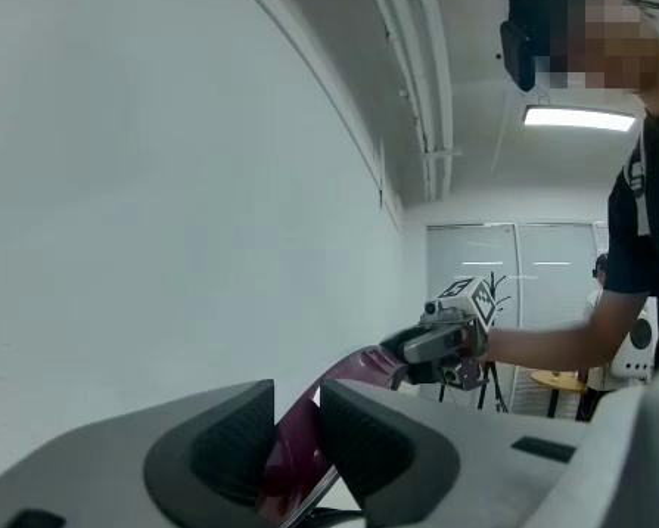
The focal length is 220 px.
* **the spot at <280, 270> vs the spot at <416, 379> farther:** The spot at <280, 270>
* **range to the spot at <392, 249>:** 2.16 metres
* **distance between the spot at <392, 249> and the spot at <394, 196>:** 0.75 metres
* **camera-to-spot at <401, 238> distance:** 2.85 metres
